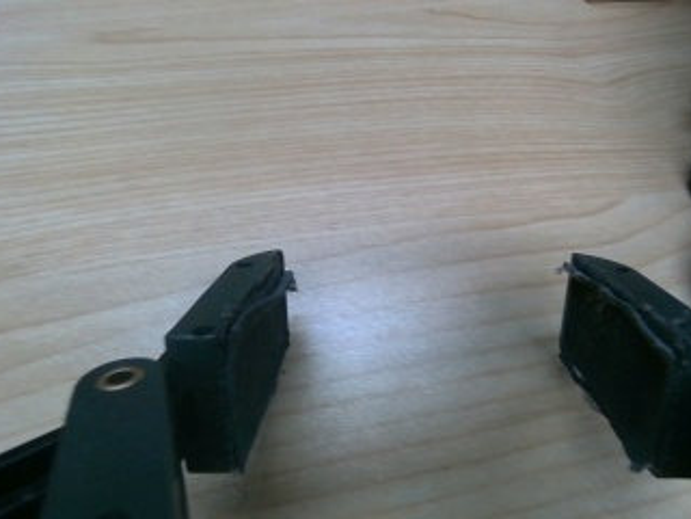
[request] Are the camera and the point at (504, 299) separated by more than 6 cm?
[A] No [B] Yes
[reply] B
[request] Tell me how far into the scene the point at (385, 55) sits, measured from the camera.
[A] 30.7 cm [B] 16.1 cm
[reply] B
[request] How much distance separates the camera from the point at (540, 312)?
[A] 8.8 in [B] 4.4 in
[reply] B
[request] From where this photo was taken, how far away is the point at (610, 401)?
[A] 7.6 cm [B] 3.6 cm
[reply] A
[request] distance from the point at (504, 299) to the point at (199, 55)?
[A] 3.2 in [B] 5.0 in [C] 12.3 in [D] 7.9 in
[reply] B
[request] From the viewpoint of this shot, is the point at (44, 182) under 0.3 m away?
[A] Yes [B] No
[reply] A
